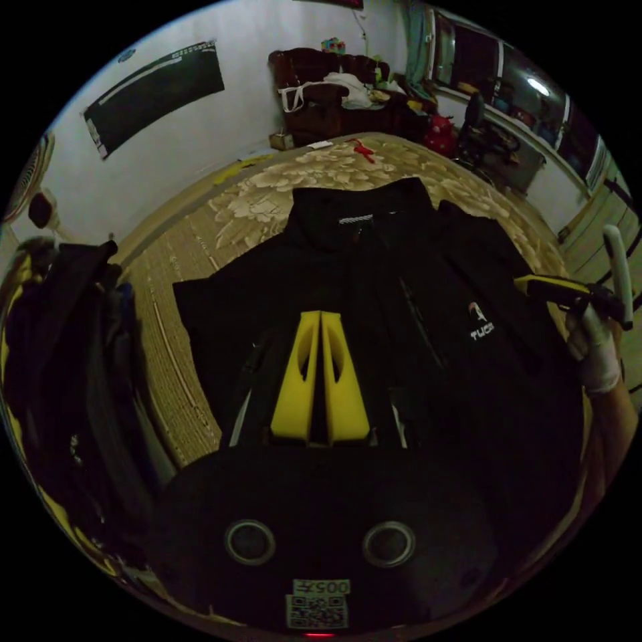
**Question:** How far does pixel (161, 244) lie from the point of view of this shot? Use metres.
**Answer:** about 0.303 m

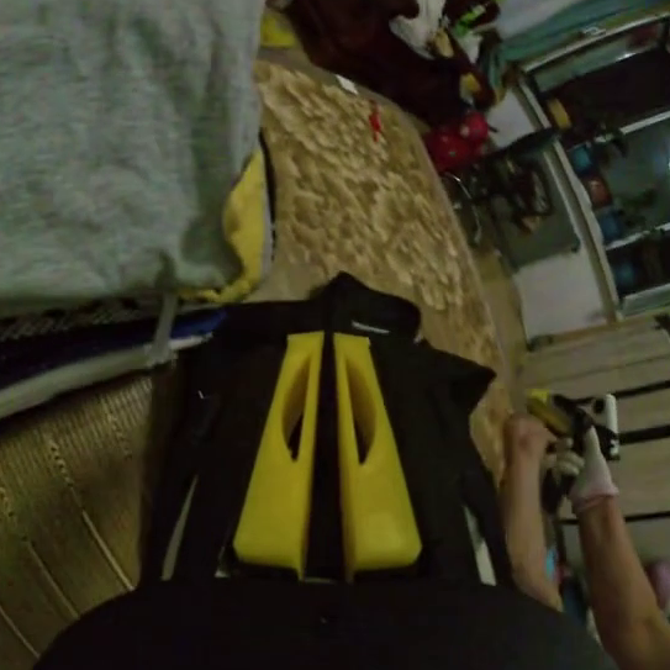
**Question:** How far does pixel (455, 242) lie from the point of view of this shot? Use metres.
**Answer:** about 1.064 m

